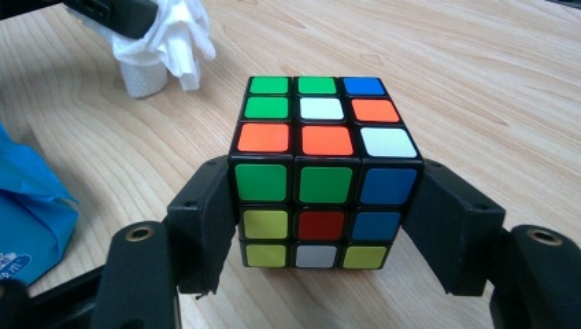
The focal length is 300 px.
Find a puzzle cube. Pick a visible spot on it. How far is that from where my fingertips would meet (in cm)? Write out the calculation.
Where the fingertips would meet: at (313, 187), depth: about 11.2 cm
Puzzle cube: at (319, 170), depth: about 7.9 cm
Forward = object depth - fingertip depth = 7.9 - 11.2 = -3.3 cm
Right of the fingertips: about -0.1 cm
Down from the fingertips: about -0.7 cm
Distance = sqrt(forward^2 + right^2 + down^2) = sqrt((-3.3)^2 + (-0.1)^2 + (-0.7)^2) = 3.4 cm
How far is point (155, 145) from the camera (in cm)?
18.0
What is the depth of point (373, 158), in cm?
7.8
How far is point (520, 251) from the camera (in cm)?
5.7
